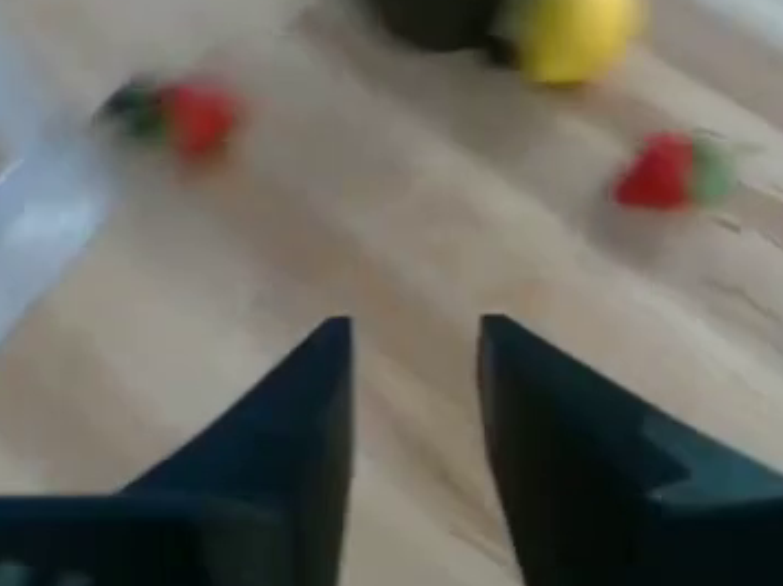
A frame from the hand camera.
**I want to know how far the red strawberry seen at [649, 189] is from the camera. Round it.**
0.29 metres

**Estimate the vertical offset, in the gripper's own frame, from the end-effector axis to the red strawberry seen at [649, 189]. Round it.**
down by 0.03 metres

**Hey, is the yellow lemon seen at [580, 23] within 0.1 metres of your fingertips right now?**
nope

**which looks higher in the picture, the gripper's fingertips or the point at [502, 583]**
the gripper's fingertips

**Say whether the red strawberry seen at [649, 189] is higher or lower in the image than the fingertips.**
higher

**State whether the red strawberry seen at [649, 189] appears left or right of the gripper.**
right

